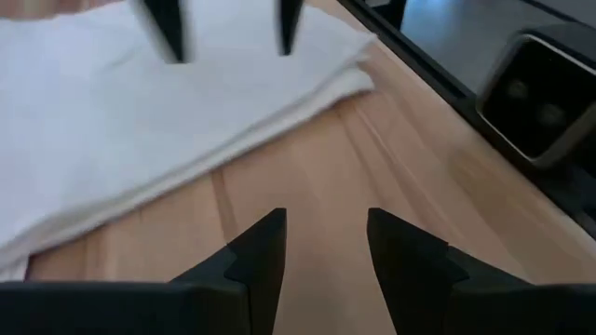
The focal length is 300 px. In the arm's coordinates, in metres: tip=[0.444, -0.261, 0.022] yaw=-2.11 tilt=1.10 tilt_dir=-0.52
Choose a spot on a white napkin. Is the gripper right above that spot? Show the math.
White napkin: pixel (123, 122)
Spot straight below the gripper: (327, 249)
Gap right in the picture: about -0.118 m
Gap up in the picture: about 0.083 m
Picture right, in the arm's axes = (cos(yaw), sin(yaw)) = (cos(-2.11), sin(-2.11)) = (-0.513, -0.858)
Picture up, in the arm's axes = (-sin(yaw), cos(yaw)) = (0.858, -0.513)
Move = gap right * picture right + gap up * picture up = -0.118 * (-0.513, -0.858) + 0.083 * (0.858, -0.513) = (0.132, 0.059) m
Goal = tip + move = (0.444, -0.261) + (0.132, 0.059) = (0.576, -0.202) m
Length of the move = sqrt(0.132^2 + 0.059^2) = 0.145 m
Lined up (within 0.02 m)? 0.145 >= 0.02, so no
